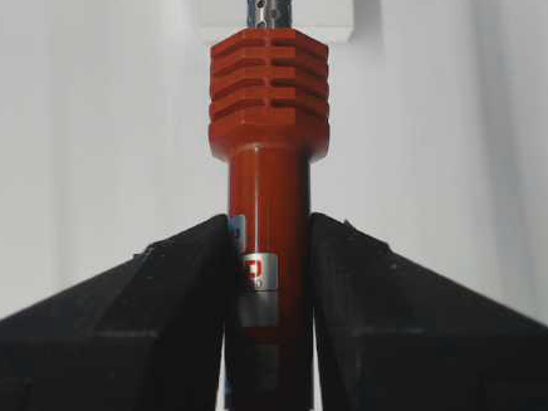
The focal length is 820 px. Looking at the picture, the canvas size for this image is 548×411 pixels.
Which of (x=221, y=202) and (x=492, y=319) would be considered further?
(x=221, y=202)

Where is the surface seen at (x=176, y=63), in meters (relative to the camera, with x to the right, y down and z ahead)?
(-0.037, -0.054, 0.313)

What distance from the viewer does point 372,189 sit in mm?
310

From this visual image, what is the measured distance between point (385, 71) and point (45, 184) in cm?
13.6

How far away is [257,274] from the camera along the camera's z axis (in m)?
0.150

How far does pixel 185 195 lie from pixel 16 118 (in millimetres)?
71

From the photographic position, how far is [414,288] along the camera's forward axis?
0.103 meters

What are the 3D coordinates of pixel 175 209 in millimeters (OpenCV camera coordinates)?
(-37, 1, 307)

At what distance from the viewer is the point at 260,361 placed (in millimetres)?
145

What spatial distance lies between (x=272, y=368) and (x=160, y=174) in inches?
6.85

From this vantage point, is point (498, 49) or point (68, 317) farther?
point (498, 49)

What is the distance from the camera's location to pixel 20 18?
1.034ft

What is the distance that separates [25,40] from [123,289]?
0.773 ft

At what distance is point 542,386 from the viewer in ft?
0.253

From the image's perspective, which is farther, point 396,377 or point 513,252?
point 513,252

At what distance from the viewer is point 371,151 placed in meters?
0.312

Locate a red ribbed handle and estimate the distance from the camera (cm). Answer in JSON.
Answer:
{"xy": [267, 102], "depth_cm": 15.5}

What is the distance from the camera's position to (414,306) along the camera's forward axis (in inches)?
3.74
